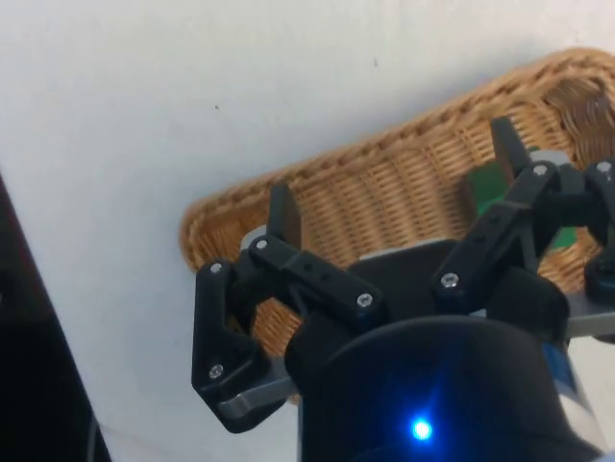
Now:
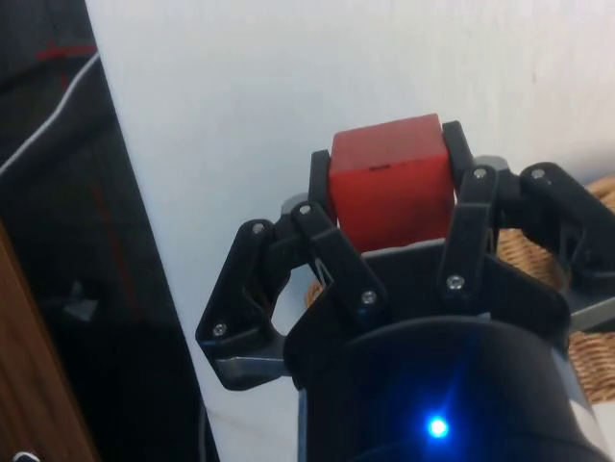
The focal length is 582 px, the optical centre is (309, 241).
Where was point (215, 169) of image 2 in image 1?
[68, 85]
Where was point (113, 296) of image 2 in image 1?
[17, 292]
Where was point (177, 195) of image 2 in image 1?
[24, 120]
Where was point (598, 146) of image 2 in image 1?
[510, 48]
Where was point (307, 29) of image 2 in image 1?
out of view
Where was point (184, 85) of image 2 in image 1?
out of view
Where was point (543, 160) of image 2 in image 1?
[450, 66]
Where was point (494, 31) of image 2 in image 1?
out of view
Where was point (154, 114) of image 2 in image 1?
out of view
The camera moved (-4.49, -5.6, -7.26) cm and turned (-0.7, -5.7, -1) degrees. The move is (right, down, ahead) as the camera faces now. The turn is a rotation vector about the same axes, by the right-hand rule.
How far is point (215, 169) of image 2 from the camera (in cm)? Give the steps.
Same point in image 1: (68, 85)
Lens distortion: small
Corrected for the turn = (68, 85) rotated by (0.7, 5.7, 1) degrees = (135, 79)
Parallax in y = 79 - 169 = -90 px
Pixels from centre = 79 - 241 = -162 px
Depth = (focal length × move down - pixels from centre × move ahead) / parallax = (582 × (-5.6) - (-162) × (-7.26)) / (-90) = (-3259.2 - 1176.12) / (-90) = -4435.32 / (-90) = 49.3 cm
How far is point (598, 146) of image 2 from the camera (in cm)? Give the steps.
Same point in image 1: (510, 48)
Lens distortion: small
Corrected for the turn = (510, 48) rotated by (0.7, 5.7, 1) degrees = (582, 36)
Parallax in y = 36 - 146 = -110 px
Pixels from centre = 36 - 241 = -205 px
Depth = (focal length × move down - pixels from centre × move ahead) / parallax = (582 × (-5.6) - (-205) × (-7.26)) / (-110) = (-3259.2 - 1488.3) / (-110) = -4747.5 / (-110) = 43.2 cm
